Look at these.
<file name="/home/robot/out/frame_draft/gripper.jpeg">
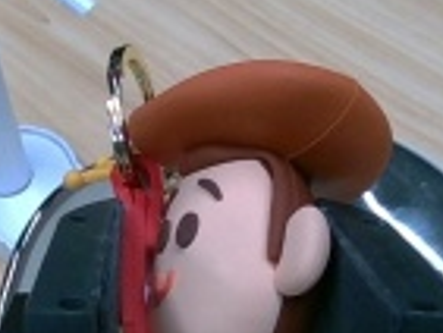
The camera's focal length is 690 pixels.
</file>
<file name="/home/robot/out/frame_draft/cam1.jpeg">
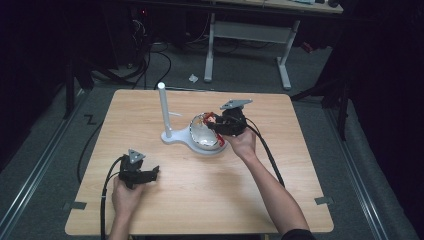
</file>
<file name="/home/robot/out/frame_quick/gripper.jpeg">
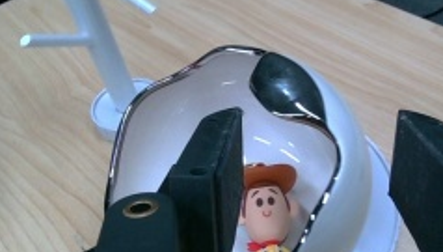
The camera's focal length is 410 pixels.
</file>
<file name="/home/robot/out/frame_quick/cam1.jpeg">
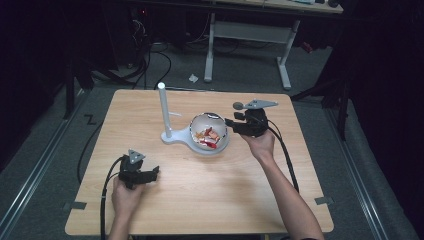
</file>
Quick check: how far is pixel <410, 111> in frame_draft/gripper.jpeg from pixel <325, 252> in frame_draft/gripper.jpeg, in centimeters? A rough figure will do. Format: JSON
{"value_cm": 24}
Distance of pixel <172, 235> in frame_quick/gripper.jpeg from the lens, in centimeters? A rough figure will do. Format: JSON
{"value_cm": 6}
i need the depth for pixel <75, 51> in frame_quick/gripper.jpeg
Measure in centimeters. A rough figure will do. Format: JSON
{"value_cm": 42}
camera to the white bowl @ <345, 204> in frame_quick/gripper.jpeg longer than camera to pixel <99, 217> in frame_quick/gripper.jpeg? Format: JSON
{"value": false}
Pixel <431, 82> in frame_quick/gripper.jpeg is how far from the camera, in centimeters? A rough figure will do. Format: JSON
{"value_cm": 32}
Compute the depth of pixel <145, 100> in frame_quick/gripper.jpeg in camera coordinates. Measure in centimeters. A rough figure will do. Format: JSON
{"value_cm": 23}
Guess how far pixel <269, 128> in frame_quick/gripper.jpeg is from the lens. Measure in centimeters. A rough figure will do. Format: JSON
{"value_cm": 24}
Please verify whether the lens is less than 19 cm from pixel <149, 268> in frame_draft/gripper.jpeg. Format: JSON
{"value": true}
